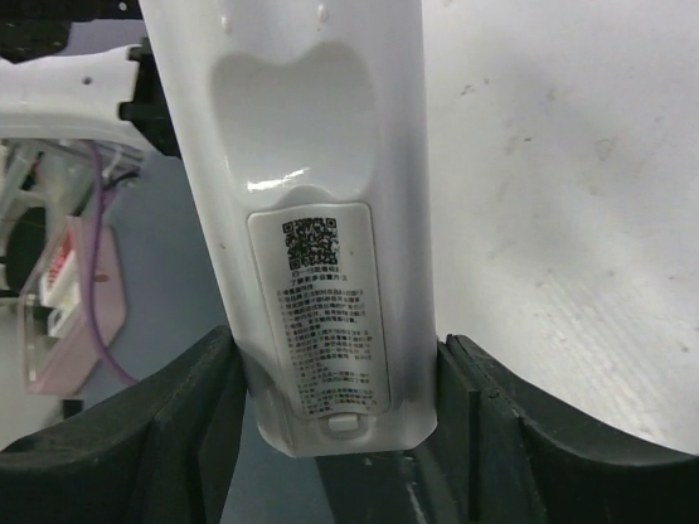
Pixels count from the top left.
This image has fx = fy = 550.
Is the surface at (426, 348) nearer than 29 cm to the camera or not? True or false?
true
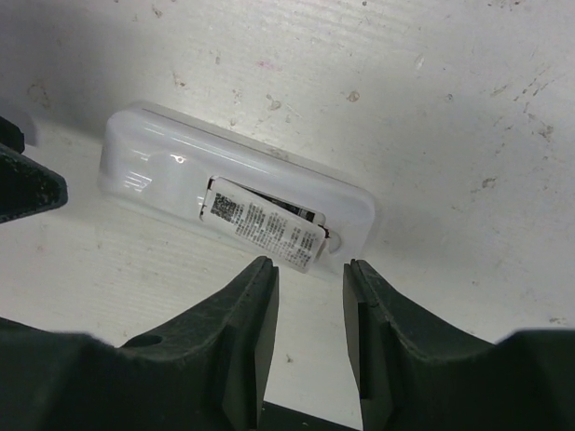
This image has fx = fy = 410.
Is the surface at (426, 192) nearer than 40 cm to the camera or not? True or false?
true
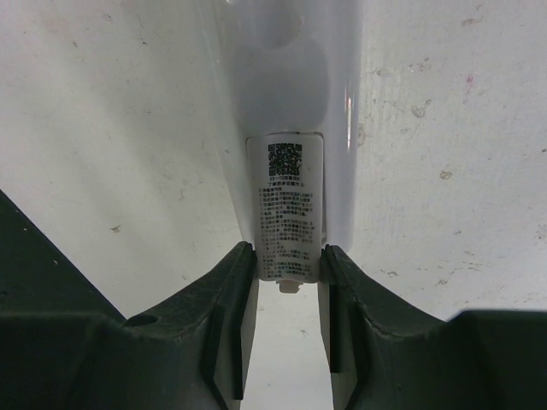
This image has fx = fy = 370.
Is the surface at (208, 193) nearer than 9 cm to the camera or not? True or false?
false
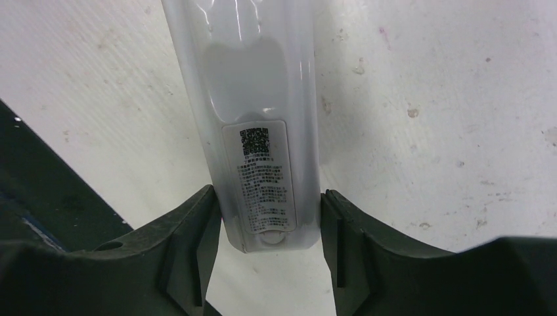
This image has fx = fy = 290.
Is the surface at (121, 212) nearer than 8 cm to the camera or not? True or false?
false
